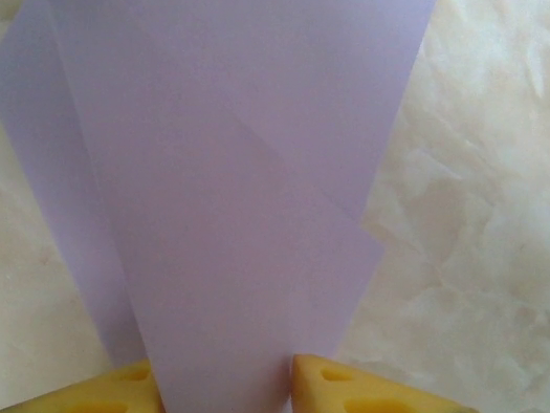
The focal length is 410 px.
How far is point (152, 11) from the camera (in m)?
0.101
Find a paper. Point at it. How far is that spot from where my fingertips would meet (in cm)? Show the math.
Where the fingertips would meet: at (237, 375), depth ≈ 9.3 cm
Paper: at (26, 83), depth ≈ 9.3 cm
Forward = object depth - fingertip depth = 9.3 - 9.3 = 0.0 cm
Right of the fingertips ≈ -4.8 cm
Down from the fingertips ≈ -6.6 cm
Total distance = √(forward² + right² + down²) = √(0.0² + (-4.8)² + (-6.6)²) = 8.2 cm
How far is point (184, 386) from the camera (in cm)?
8.4
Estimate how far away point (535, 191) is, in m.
0.143
